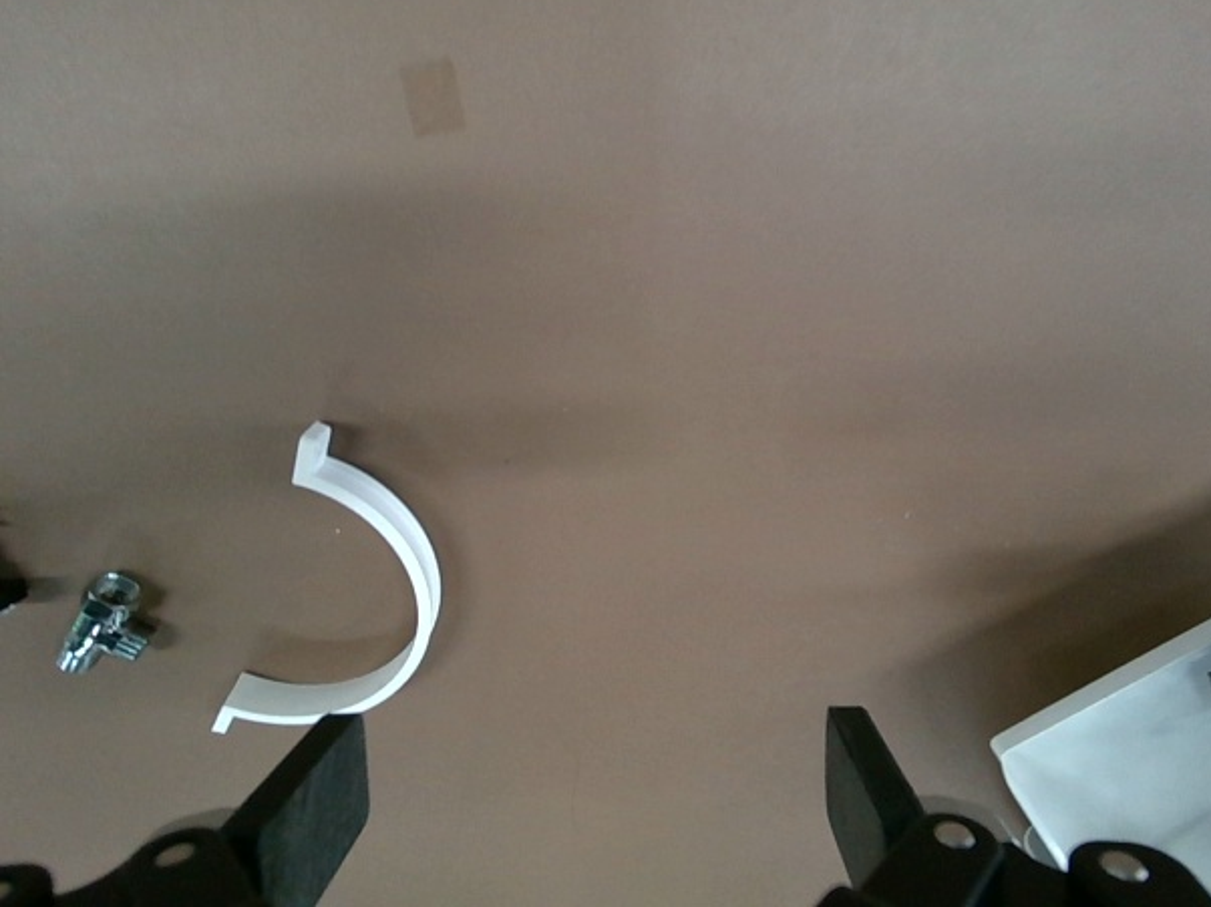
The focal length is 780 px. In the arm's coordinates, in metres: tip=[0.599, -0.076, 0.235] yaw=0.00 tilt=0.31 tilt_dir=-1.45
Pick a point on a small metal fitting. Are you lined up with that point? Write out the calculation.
Small metal fitting: at (101, 622)
Where the gripper would land: (609, 371)
Gap right in the picture ≈ -0.274 m
Gap up in the picture ≈ -0.125 m
Picture right, in the arm's axes = (cos(yaw), sin(yaw)) = (cos(0.00), sin(0.00)) = (1.000, 0.000)
Picture up, in the arm's axes = (-sin(yaw), cos(yaw)) = (0.000, 1.000)
Move = gap right · picture right + gap up · picture up = -0.274 · (1.000, 0.000) + (-0.125) · (0.000, 1.000) = (-0.274, -0.125) m
Goal = tip + move = (0.599, -0.076) + (-0.274, -0.125) = (0.325, -0.201) m
Distance to move = √((-0.274)² + (-0.125)²) = 0.301 m
Lined up (within 0.02 m)? 0.301 ≥ 0.02, so no
